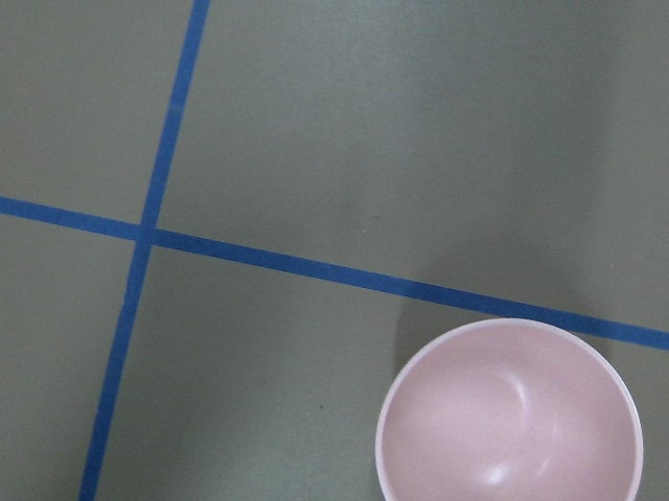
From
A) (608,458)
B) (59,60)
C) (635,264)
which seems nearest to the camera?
(608,458)

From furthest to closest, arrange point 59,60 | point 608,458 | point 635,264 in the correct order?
point 59,60
point 635,264
point 608,458

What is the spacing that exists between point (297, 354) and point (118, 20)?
229mm

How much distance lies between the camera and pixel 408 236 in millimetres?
280

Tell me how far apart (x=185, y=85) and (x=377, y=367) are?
203 mm

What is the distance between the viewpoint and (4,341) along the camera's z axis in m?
0.292

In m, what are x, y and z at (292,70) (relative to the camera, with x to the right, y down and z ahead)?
(-0.025, -0.106, 0.286)

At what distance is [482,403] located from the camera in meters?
0.275

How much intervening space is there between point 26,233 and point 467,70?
0.923ft

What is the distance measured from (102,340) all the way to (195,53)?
18.1 cm

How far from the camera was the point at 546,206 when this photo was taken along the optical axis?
0.276 meters

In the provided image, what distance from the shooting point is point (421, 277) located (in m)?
0.280

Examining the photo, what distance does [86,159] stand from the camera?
0.956 ft

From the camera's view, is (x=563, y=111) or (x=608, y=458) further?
(x=563, y=111)

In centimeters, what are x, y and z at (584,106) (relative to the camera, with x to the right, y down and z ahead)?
(14.3, -8.2, 27.6)

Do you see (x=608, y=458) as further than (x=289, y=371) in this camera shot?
No

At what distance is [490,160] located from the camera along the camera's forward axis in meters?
0.278

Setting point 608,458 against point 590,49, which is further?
point 590,49

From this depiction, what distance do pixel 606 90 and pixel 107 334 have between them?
0.326 metres

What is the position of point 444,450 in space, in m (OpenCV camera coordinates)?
(0.063, 0.115, 0.274)

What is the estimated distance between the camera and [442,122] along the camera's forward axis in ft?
0.920

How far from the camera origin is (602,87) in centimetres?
27.6

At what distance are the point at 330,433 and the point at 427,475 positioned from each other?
58mm
